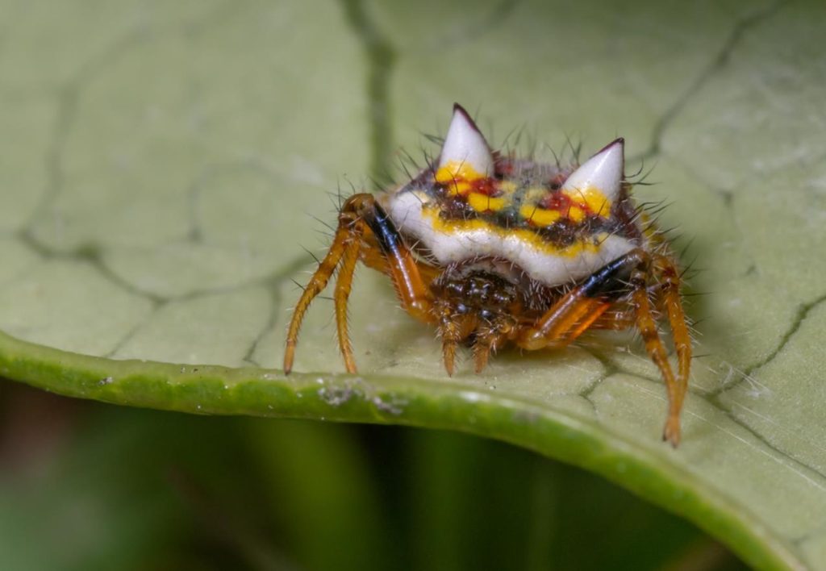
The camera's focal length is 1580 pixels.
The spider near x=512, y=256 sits 0.046 meters from the camera.
